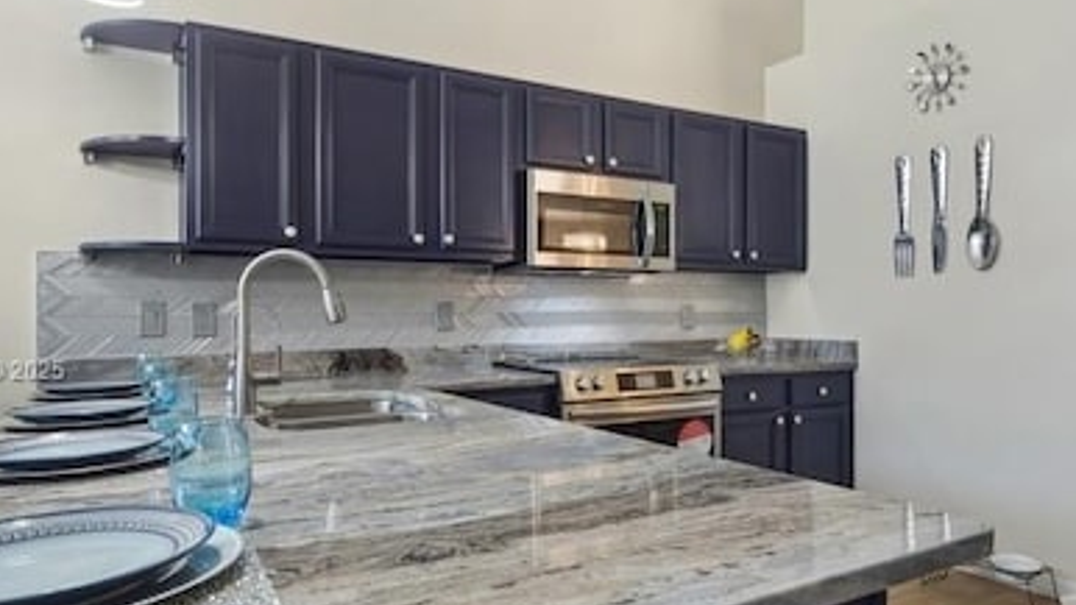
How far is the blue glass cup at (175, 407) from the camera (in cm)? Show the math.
Opposite edges: (171, 372), (171, 442)
Actual size: about 14.1 cm
Apparent size = 442 - 372 = 70 px
Focal length: about 840 px
Depth = focal length * actual size / apparent size = 840 * 14.1 / 70 = 169.2 cm
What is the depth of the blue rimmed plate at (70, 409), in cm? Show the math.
Opposite edges: (9, 414), (146, 408)
Actual size: about 31.4 cm
Apparent size = sqrt((146 - 9)^2 + (414 - 408)^2) = 137 px
Depth = focal length * actual size / apparent size = 840 * 31.4 / 137 = 192.5 cm
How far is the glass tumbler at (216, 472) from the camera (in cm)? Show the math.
Opposite edges: (219, 415), (219, 525)
Actual size: about 12.4 cm
Apparent size = 525 - 415 = 110 px
Depth = focal length * actual size / apparent size = 840 * 12.4 / 110 = 94.7 cm
